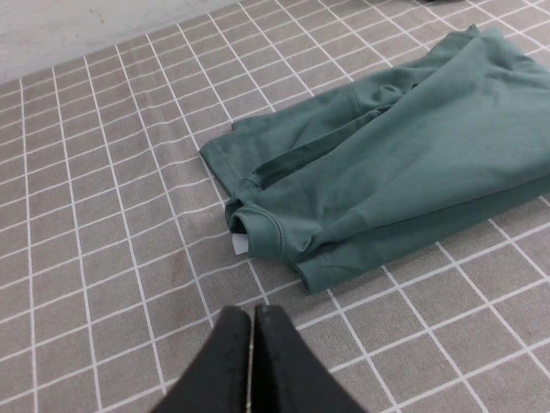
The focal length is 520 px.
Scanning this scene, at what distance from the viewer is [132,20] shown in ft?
2.44

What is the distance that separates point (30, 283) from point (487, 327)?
1.253ft

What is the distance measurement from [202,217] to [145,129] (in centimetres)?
16.9

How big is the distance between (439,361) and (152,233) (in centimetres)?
26.7

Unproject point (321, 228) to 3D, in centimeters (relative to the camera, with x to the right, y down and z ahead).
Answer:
(3.7, 1.8, 41.4)

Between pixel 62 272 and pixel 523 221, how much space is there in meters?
0.40

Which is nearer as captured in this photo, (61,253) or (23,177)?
(61,253)

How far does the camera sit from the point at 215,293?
1.378ft

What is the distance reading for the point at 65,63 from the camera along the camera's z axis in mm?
736

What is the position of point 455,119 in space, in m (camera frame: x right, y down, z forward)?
(0.155, -0.075, 0.459)

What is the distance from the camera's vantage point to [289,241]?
38.7 centimetres

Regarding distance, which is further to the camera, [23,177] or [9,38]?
[9,38]

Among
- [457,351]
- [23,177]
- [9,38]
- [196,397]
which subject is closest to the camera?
[196,397]

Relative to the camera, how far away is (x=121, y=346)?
15.79 inches

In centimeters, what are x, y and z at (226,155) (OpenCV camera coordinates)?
(-5.0, -5.3, 52.7)

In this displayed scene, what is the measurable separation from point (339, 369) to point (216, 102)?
35.4 centimetres

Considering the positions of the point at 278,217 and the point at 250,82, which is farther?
the point at 250,82

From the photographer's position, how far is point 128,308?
42.5cm

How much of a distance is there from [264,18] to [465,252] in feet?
1.49

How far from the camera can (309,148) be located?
0.47m

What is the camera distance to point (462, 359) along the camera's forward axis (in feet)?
1.17

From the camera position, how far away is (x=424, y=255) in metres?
0.41

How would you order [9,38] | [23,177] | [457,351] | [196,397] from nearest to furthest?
[196,397]
[457,351]
[23,177]
[9,38]
